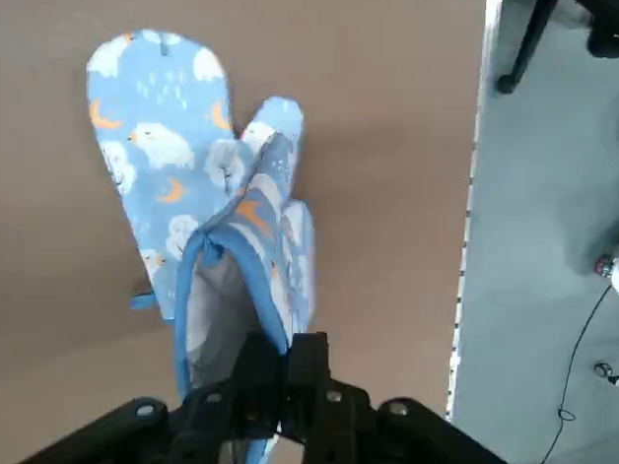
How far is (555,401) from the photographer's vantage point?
6.167 ft

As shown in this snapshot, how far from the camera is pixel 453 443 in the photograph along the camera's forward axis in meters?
0.086

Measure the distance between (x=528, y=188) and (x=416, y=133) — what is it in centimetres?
121.9

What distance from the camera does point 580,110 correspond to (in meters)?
1.322

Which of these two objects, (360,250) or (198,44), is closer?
(198,44)

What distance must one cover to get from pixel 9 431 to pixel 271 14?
19.22 inches

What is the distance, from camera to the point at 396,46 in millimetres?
358

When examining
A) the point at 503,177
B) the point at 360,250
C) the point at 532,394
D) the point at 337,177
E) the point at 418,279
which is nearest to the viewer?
the point at 337,177

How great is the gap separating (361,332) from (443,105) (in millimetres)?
274

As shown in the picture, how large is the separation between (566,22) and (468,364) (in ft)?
4.321

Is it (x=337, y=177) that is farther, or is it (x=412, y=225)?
(x=412, y=225)

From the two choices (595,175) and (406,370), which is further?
(595,175)

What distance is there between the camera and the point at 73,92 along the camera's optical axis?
30.7 cm

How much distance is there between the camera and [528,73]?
1224 mm

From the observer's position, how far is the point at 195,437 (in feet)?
0.276

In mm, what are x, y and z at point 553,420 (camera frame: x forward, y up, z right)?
(1931, -970, 1256)

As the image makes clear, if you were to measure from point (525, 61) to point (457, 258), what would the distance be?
0.957 m

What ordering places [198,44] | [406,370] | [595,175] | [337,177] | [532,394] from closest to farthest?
1. [198,44]
2. [337,177]
3. [406,370]
4. [595,175]
5. [532,394]

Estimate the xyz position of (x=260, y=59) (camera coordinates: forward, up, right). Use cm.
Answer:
(33.4, 15.1, -4.3)

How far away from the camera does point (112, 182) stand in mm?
338

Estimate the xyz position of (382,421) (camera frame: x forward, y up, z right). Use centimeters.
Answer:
(9.7, -4.8, 1.9)

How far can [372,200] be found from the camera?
16.02 inches

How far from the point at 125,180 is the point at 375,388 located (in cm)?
39.5
